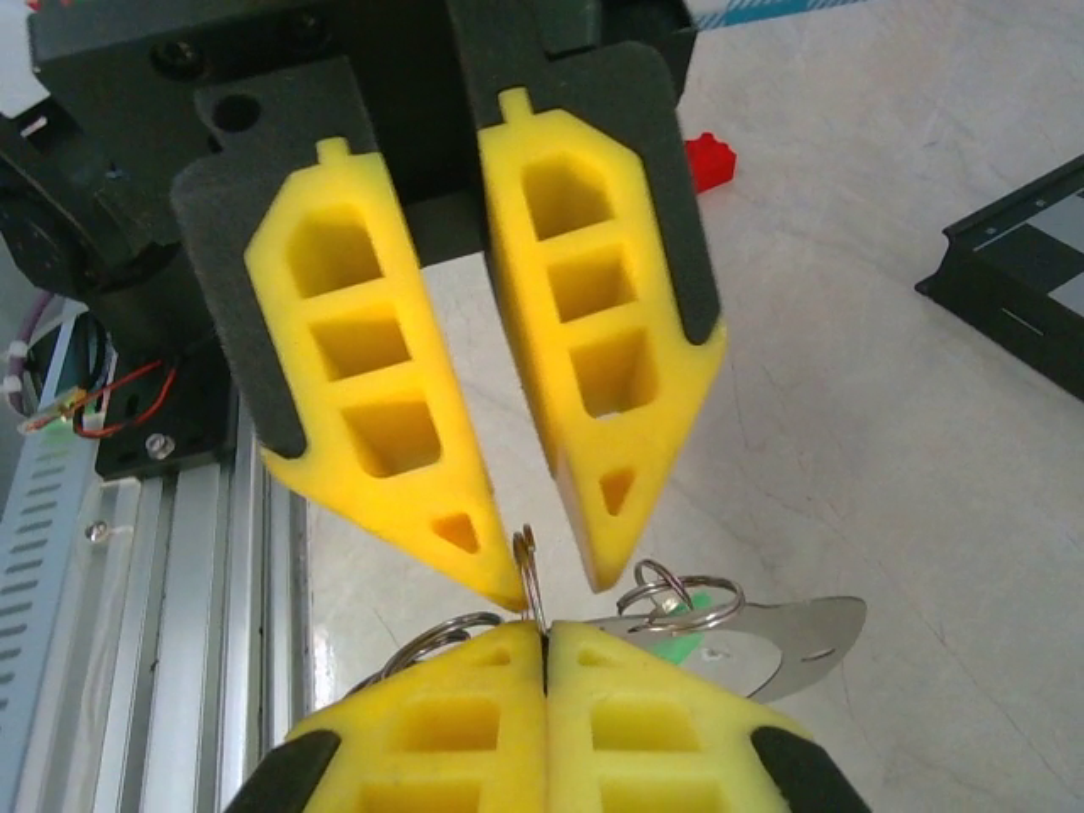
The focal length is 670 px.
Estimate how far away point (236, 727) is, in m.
0.267
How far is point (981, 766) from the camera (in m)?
0.238
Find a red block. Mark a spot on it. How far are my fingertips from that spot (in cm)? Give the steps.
Where the fingertips would meet: at (544, 659), depth ≈ 9.3 cm
Red block: at (713, 161), depth ≈ 44.3 cm
Forward = object depth - fingertip depth = 44.3 - 9.3 = 35.0 cm
Right of the fingertips ≈ 11.9 cm
Down from the fingertips ≈ -20.0 cm
Distance = sqrt(forward^2 + right^2 + down^2) = sqrt(35.0^2 + 11.9^2 + (-20.0)^2) = 42.0 cm
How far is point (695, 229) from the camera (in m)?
0.087
